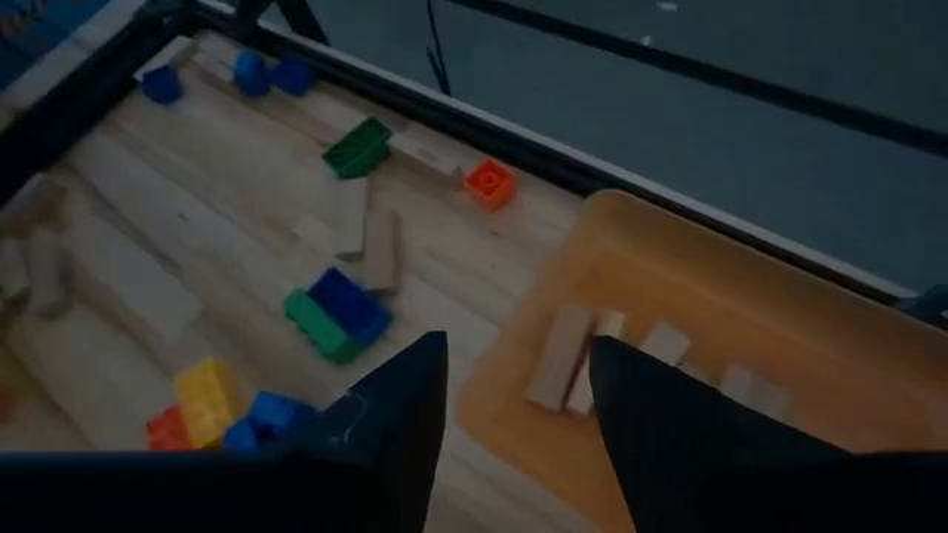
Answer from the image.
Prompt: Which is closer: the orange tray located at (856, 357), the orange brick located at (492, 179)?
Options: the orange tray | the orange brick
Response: the orange tray

